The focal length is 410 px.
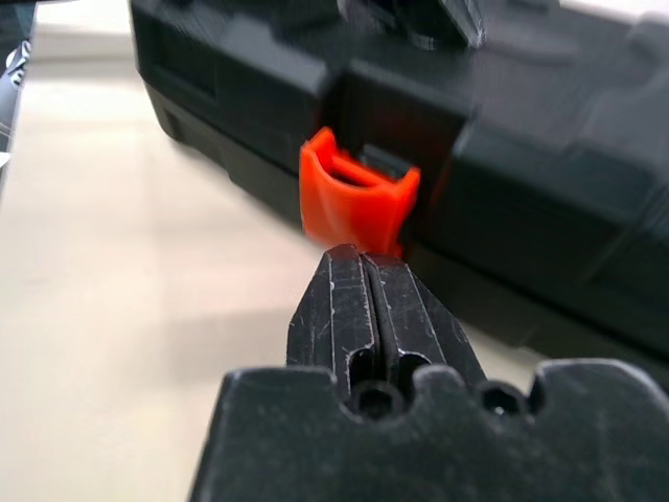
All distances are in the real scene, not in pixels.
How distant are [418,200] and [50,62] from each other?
0.203 meters

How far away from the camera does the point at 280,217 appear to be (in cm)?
14.5

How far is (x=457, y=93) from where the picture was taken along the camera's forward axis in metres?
0.098

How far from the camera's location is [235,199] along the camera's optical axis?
0.150 meters

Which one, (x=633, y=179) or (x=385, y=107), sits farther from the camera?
(x=385, y=107)

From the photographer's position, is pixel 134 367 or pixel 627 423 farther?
pixel 134 367

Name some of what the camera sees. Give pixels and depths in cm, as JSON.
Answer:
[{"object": "latch", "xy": [359, 204], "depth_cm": 9.5}]

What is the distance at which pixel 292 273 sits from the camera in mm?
129

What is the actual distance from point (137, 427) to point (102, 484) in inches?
0.50

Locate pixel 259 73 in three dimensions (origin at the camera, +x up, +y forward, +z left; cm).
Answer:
(4.8, 11.3, 1.9)

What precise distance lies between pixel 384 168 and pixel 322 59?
0.108ft

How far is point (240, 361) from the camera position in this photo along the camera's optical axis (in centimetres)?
11.0

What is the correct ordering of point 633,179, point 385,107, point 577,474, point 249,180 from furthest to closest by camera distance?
point 249,180
point 385,107
point 633,179
point 577,474

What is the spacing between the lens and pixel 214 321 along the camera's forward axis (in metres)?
0.116

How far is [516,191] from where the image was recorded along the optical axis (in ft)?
0.286

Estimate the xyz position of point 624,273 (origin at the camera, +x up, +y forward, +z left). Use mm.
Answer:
(-6, 87, -63)

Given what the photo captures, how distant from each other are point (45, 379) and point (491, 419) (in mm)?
107

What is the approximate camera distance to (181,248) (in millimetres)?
133
